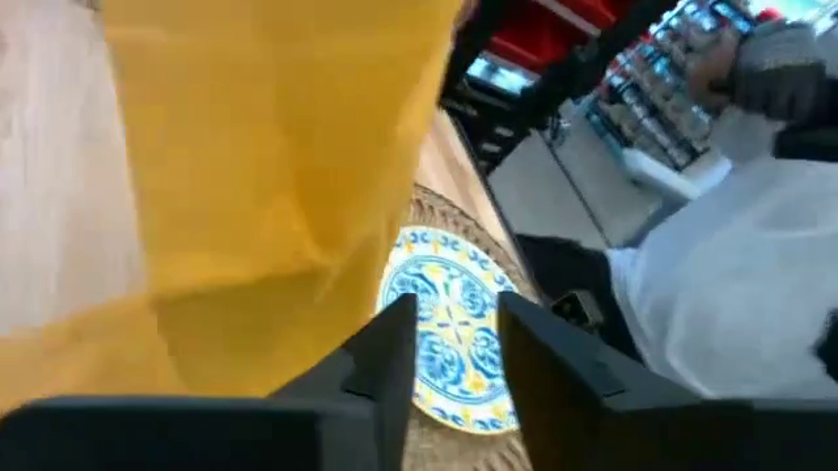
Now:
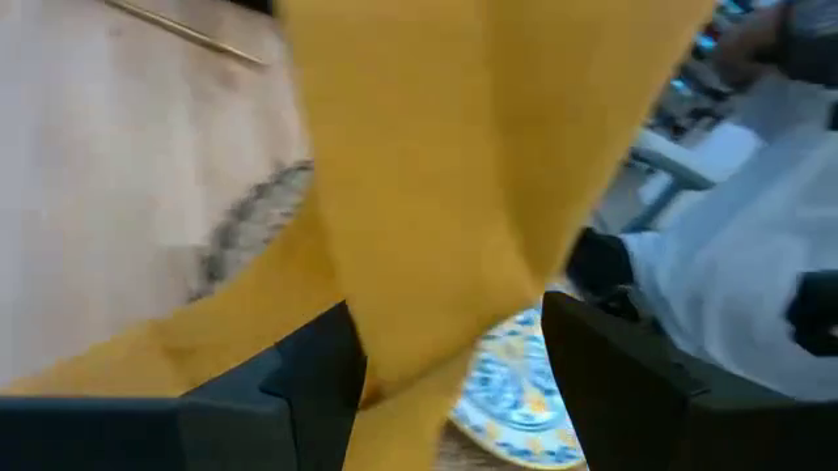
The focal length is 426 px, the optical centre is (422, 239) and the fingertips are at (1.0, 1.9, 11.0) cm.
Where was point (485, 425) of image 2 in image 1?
[424, 393]
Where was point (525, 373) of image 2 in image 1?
[470, 357]
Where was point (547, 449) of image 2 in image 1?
[479, 419]
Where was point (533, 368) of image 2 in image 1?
[478, 354]
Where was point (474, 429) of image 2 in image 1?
[415, 395]
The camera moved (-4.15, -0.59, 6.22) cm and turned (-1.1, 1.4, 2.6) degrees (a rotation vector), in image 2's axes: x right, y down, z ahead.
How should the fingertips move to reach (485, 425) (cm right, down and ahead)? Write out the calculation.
Match in image 1: (424, 393)
Lens distortion: small
With the camera's turn undone = (424, 393) rotated by (1.1, -1.4, -2.6) degrees = (420, 384)
Shift in x = 420 - 485 = -65 px
Pixels from centre = 420 - 422 = -2 px
Depth = (focal length * move right - pixels from centre * move ahead) / shift = (426 * (-4.15) - (-2) * 6.22) / (-65) = (-1767.9 - (-12.44)) / (-65) = -1755.46 / (-65) = 27.0 cm
Right of the camera ~ 4.0 cm
Down from the camera ~ 12.0 cm
Offset = (right, down, depth) - fingertips = (4.0, 12.0, 27.0) - (1.0, 1.9, 11.0) = (3.0, 10.1, 16.0) cm
If I closed now, would that point be between the fingertips? no
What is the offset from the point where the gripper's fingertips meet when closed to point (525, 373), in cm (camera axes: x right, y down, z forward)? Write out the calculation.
Match in image 1: (470, 357)
Lens distortion: small
With the camera's turn undone = (470, 357) rotated by (1.1, -1.4, -2.6) degrees = (464, 346)
Shift in x = 464 - 525 = -61 px
Pixels from centre = 464 - 422 = 42 px
Depth = (focal length * move right - pixels from centre * move ahead) / shift = (426 * (-4.15) - 42 * 6.22) / (-61) = (-1767.9 - 261.24) / (-61) = -2029.14 / (-61) = 33.3 cm
Right of the camera = (x - centre x) * depth / focal length = (525 - 422) * 33.3 / 426 = 8.1 cm
Down from the camera = (y - centre y) * depth / focal length = (373 - 239) * 33.3 / 426 = 10.5 cm
Offset = (right, down, depth) - fingertips = (8.1, 10.5, 33.3) - (1.0, 1.9, 11.0) = (7.1, 8.6, 22.3) cm
If I closed now, would that point be between the fingertips? no
